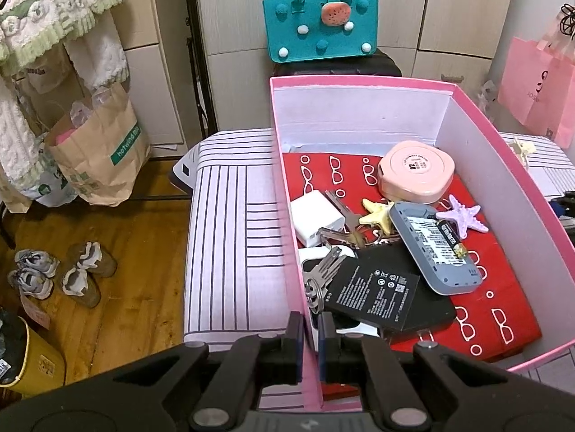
- Once the photo is flipped top to bottom, which side of the frame holds the pink round case at (415, 173), left or right?
- Right
- Compared with the white charger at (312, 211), does the black card at (367, 291) have more room between it and the photo's top edge?
- Yes
- Once the picture is rotated 180 degrees, which would have the larger top-origin y pixel value, the black card at (367, 291) or the white charger?
- The white charger
